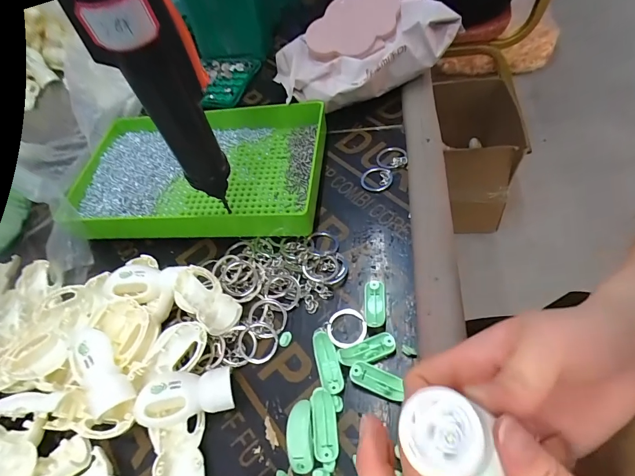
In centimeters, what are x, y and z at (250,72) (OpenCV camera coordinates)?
(-8.7, -21.4, 49.3)

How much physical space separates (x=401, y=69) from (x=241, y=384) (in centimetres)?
33.1

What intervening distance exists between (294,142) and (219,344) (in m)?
0.212

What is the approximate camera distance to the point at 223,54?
0.519m

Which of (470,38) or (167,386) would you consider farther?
(470,38)

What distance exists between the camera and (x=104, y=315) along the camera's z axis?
0.993 feet

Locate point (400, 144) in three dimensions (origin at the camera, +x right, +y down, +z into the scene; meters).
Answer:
(0.084, -0.094, 0.386)

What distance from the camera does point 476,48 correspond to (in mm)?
1035

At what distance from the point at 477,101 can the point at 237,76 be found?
84.1cm

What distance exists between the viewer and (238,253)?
0.337 meters

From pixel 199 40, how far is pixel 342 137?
0.855 ft

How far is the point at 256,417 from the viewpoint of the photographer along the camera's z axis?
262 mm

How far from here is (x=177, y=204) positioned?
379mm

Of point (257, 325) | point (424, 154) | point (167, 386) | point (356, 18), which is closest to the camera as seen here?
point (167, 386)

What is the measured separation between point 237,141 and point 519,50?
146.3 cm

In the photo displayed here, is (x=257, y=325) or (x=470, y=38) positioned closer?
(x=257, y=325)

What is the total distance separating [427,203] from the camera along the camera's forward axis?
13.14 inches

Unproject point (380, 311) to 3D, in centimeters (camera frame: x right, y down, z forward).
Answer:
(4.8, 5.5, 28.9)

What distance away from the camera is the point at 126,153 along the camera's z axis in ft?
1.356

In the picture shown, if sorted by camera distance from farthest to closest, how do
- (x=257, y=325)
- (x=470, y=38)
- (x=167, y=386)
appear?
(x=470, y=38)
(x=257, y=325)
(x=167, y=386)

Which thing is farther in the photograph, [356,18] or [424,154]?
[356,18]

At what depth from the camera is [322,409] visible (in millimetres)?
251

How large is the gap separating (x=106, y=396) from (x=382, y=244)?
23.1 cm
